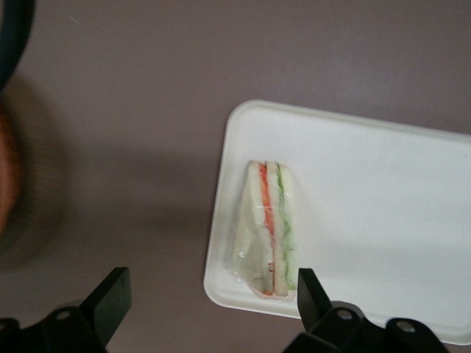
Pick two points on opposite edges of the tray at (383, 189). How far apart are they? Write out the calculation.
Physical size: about 23.3 cm
Opposite edges: (338, 299), (367, 119)
Size in the image = sqrt((367 - 338)^2 + (299 - 119)^2) = 182 px
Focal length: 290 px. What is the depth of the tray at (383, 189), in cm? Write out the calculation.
Depth = focal length * physical size / size in the image = 290 * 23.3 / 182 = 37.1 cm
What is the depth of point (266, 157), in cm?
34.0
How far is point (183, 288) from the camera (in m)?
0.383
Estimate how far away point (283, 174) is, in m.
0.336
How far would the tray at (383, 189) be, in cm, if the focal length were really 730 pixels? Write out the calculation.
Depth = focal length * physical size / size in the image = 730 * 23.3 / 182 = 93.5 cm
